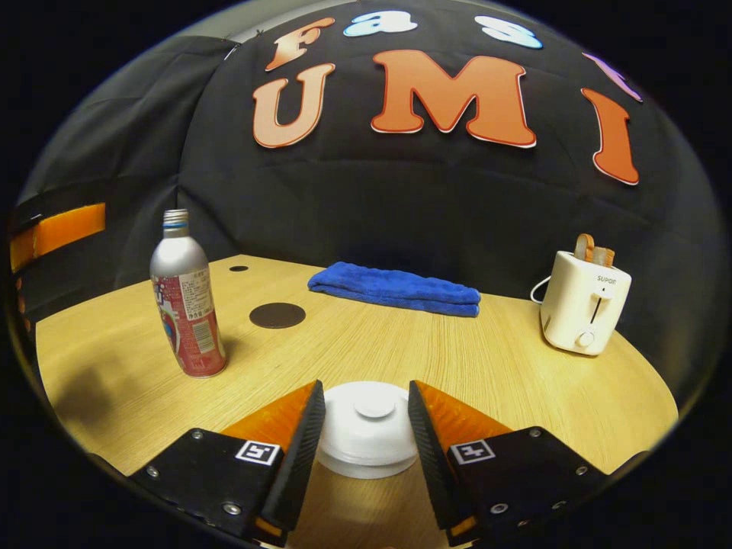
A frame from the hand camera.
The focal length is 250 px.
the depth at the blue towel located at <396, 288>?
It's 20.6in away.
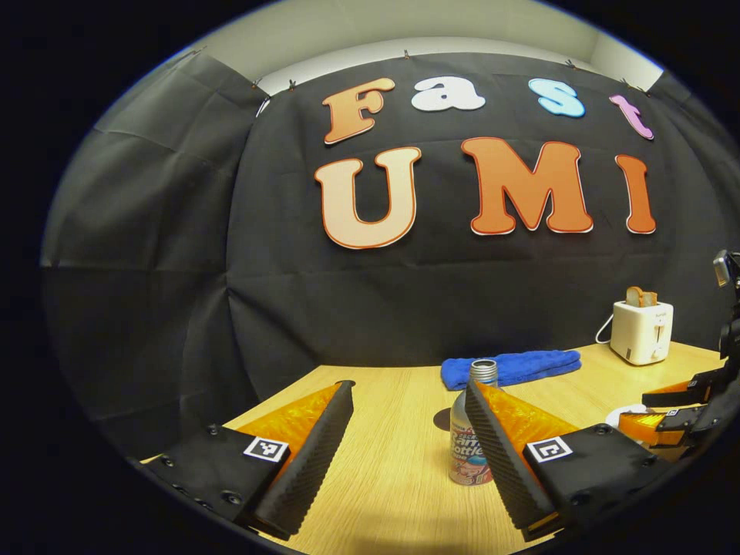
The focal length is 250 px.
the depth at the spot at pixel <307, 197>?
It's 26.3in away.
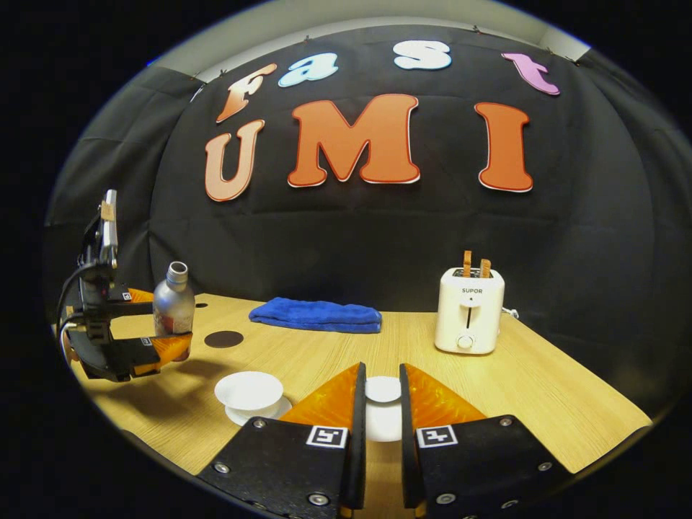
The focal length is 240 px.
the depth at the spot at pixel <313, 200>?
It's 25.9in away.
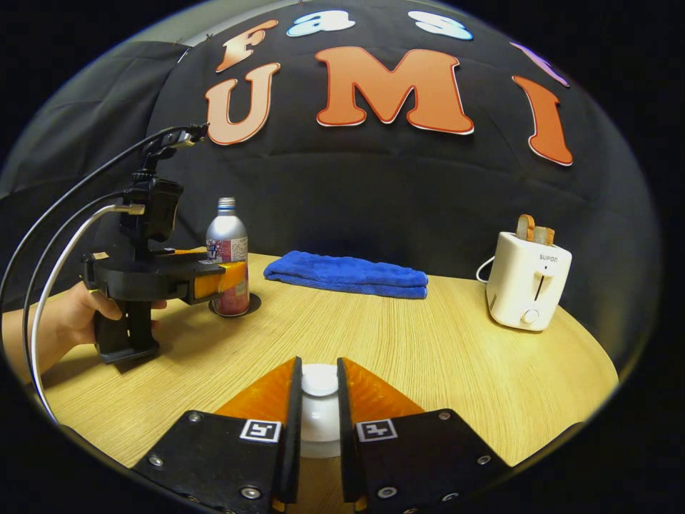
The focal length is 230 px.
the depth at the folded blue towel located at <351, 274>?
It's 20.4in away.
